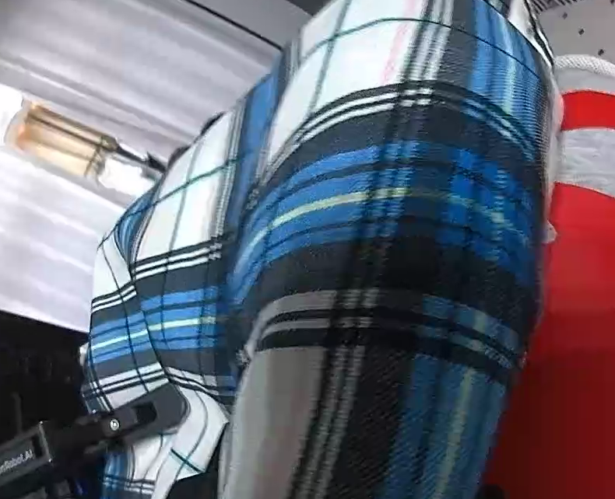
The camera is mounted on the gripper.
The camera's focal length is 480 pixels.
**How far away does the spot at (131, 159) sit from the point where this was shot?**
2.43 metres

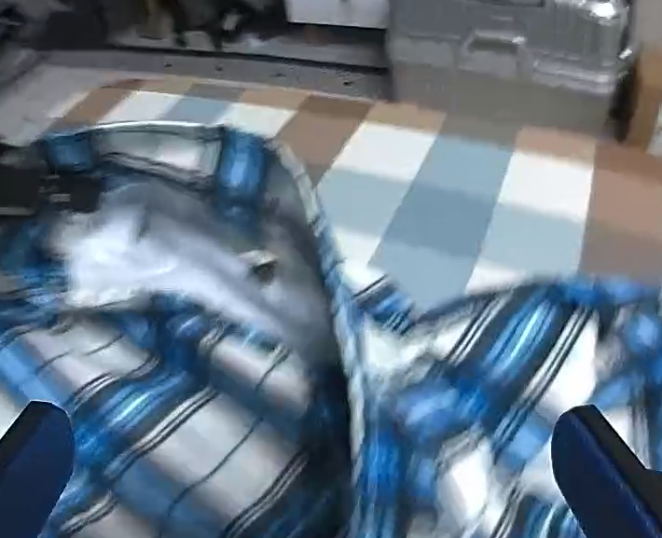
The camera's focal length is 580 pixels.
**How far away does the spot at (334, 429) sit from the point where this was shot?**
0.26 metres

